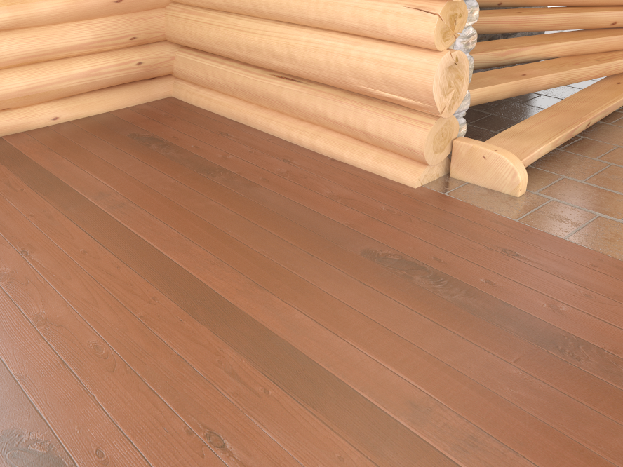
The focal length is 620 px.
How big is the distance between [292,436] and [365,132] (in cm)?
257

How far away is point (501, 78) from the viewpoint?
4.76m

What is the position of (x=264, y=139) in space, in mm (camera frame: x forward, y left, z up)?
(4998, 382, 761)

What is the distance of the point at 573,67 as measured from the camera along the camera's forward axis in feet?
16.9

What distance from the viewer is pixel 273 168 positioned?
176 inches

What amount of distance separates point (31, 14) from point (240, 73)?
5.71ft

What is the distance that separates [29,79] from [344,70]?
2.73 meters

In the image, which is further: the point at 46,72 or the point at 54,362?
the point at 46,72

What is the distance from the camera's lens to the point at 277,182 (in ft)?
13.9

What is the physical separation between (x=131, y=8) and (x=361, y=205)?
10.3 ft

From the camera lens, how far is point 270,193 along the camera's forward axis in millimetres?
4092

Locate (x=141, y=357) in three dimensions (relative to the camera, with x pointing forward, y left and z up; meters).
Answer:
(2.66, 0.73, -0.53)

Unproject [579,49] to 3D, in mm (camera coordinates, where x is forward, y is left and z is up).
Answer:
(5490, -2354, 1617)

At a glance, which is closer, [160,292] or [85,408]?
[85,408]

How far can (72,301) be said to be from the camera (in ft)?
9.95

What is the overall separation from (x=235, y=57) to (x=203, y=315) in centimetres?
298

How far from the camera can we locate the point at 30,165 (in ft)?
15.0

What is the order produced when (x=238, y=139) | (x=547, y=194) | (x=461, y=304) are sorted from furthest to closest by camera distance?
1. (x=238, y=139)
2. (x=547, y=194)
3. (x=461, y=304)

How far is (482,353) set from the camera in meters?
2.67

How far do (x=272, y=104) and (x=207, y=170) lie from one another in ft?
3.17

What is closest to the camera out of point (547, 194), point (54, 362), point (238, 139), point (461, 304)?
point (54, 362)

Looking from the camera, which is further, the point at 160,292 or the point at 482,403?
the point at 160,292

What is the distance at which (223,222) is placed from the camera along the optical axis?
3.74m
